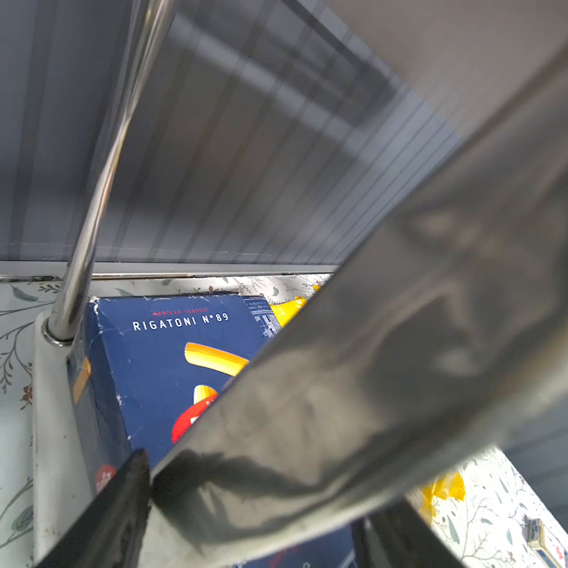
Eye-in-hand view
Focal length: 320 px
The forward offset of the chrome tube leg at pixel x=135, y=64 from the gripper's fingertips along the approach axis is 12.8 centimetres.
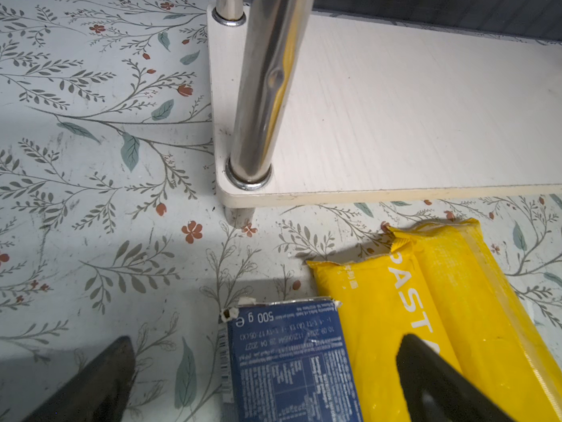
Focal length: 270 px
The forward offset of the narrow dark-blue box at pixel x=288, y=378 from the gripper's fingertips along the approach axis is 2.8 centimetres.
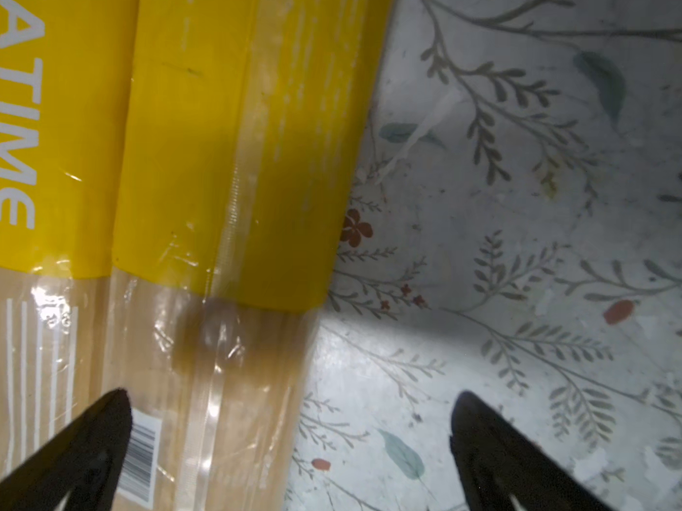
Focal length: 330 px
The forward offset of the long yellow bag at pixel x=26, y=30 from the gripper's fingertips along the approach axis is 5.4 centimetres.
